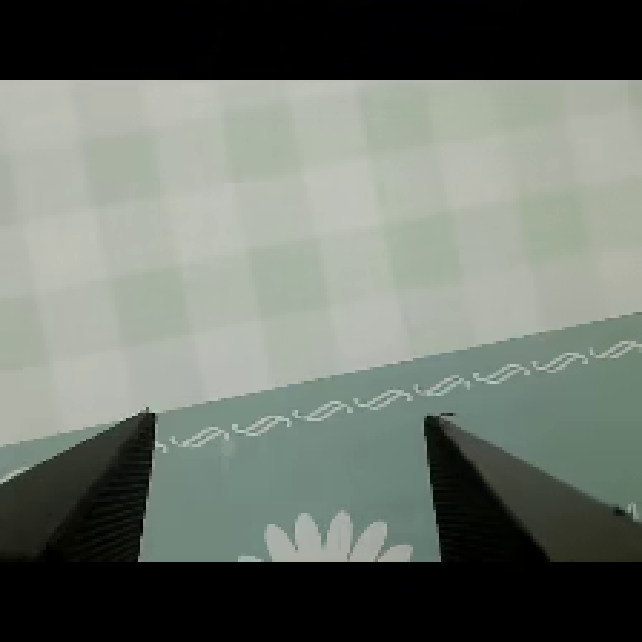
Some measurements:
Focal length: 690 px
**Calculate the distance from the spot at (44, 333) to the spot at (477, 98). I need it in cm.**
27.5 cm.

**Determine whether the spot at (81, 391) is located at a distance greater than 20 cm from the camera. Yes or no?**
Yes.

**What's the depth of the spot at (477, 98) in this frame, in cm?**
39.2 cm.

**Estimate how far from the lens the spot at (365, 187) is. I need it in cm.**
38.7 cm.

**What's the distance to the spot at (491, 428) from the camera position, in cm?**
38.7 cm.

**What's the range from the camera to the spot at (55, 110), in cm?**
37.7 cm.

